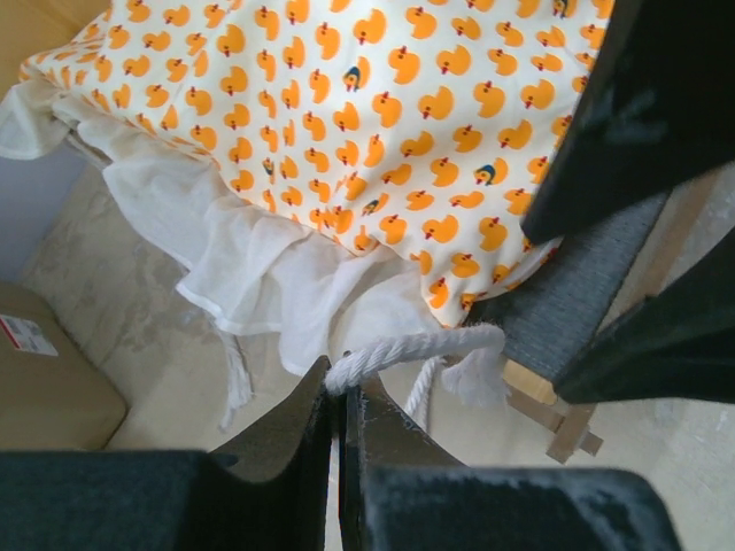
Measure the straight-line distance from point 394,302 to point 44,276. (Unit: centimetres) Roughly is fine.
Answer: Straight line: 45 cm.
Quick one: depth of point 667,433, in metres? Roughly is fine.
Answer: 0.30 m, roughly.
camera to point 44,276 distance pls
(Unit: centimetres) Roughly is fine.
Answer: The camera is 53 cm from point 44,276.
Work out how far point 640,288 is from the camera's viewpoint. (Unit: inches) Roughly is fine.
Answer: The camera is 9 in from point 640,288.
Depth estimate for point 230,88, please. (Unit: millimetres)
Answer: Estimated at 289 mm.
